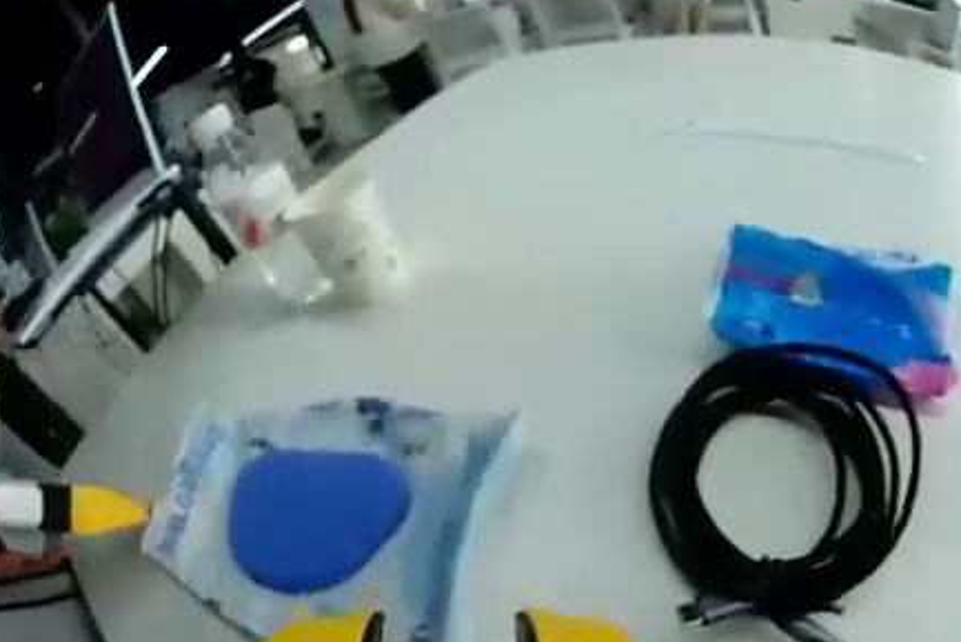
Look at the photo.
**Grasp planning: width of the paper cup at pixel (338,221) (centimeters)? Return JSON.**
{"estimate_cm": 5.4}

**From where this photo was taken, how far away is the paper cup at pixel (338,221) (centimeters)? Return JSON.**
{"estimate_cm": 28.0}

